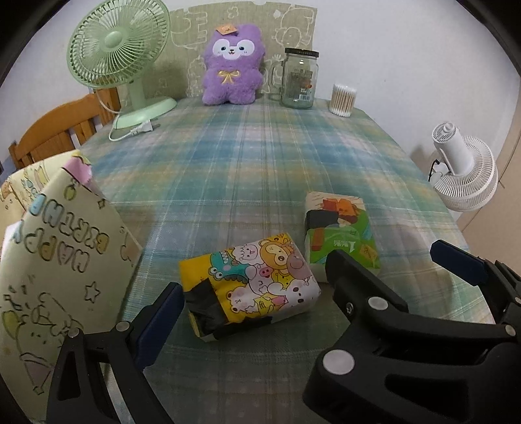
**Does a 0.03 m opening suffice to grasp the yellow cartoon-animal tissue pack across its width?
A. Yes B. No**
B.

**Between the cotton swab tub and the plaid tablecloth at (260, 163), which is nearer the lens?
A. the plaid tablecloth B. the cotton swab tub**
A.

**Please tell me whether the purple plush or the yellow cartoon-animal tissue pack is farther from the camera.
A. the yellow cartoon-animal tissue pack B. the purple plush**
B.

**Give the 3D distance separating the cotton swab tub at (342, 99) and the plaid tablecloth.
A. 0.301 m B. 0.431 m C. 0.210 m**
A.

